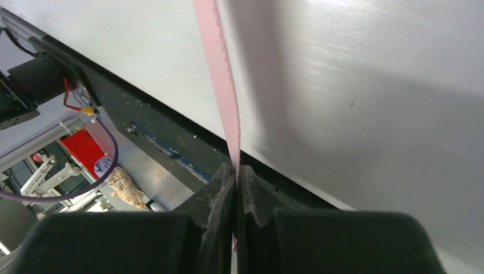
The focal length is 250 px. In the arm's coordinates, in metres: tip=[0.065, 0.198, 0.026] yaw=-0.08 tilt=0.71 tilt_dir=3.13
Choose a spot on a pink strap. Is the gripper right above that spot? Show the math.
Pink strap: at (207, 12)
Going straight down, the gripper lands at: (254, 147)
Error right in the picture ≈ -0.028 m
Error up in the picture ≈ 0.078 m
Picture right, in the arm's axes = (cos(yaw), sin(yaw)) = (cos(-0.08), sin(-0.08)) = (0.997, -0.080)
Picture up, in the arm's axes = (-sin(yaw), cos(yaw)) = (0.080, 0.997)
Move = error right * picture right + error up * picture up = -0.028 * (0.997, -0.080) + 0.078 * (0.080, 0.997) = (-0.022, 0.080) m
Goal = tip + move = (0.065, 0.198) + (-0.022, 0.080) = (0.043, 0.278) m
Distance to move = sqrt((-0.022)^2 + 0.080^2) = 0.083 m
Lined up (within 0.02 m)? 0.083 >= 0.02, so no
